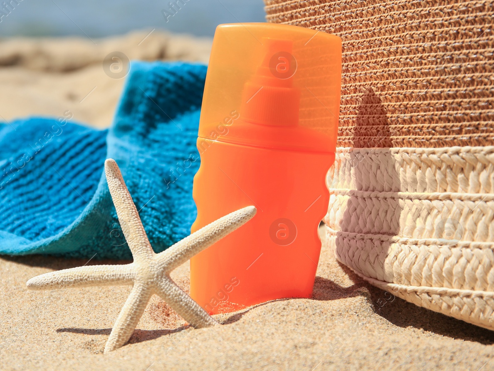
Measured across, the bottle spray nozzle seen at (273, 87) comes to 3.0 cm.
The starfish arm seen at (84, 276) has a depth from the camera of 35.0 cm.
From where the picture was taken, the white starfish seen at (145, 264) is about 34.8 cm away.
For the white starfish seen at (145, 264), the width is 13.2 cm.
